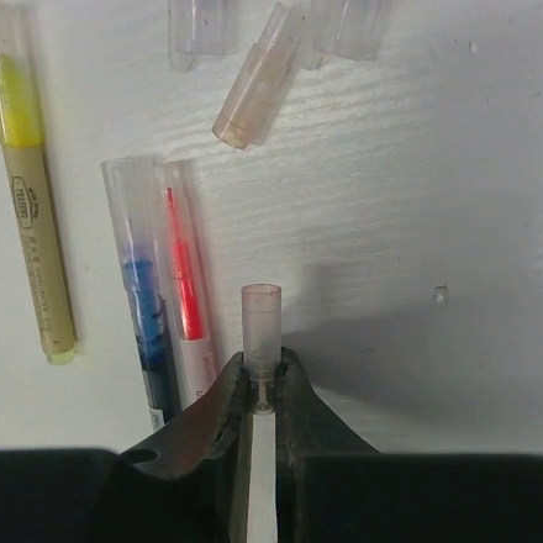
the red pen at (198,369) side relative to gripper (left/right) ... left
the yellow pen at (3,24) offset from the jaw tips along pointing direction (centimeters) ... 7.1
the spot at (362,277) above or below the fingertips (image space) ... above
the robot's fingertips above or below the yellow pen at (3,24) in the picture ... below
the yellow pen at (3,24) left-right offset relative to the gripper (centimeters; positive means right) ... -7.6
